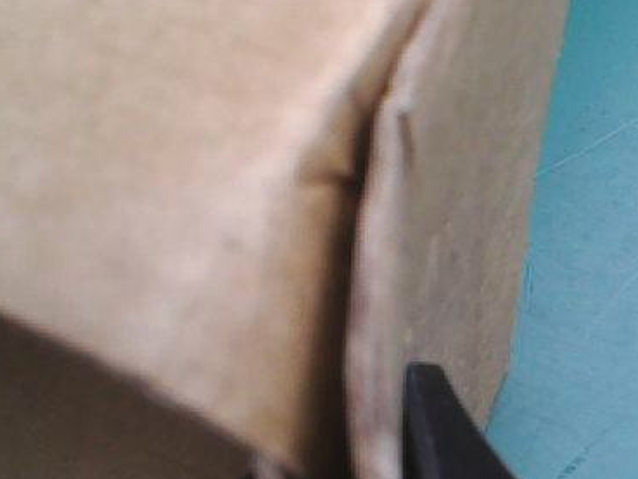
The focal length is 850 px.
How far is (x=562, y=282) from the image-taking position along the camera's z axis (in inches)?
9.76

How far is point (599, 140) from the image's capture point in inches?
10.40

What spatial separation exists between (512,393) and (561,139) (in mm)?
83

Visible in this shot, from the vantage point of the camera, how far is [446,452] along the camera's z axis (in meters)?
0.09

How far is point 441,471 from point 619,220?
0.18m

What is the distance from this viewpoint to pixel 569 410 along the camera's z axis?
0.23 metres

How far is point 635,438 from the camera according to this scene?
0.23 metres

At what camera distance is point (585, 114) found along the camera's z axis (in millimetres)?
268

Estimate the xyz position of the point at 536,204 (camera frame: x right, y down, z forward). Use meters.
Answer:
(0.067, -0.011, 0.259)

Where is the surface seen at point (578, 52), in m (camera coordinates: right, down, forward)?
(0.086, -0.062, 0.278)

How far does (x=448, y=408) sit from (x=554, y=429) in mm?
140

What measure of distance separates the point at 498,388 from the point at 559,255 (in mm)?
48

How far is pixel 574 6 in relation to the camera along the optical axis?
0.28 m

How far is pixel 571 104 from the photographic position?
271 mm
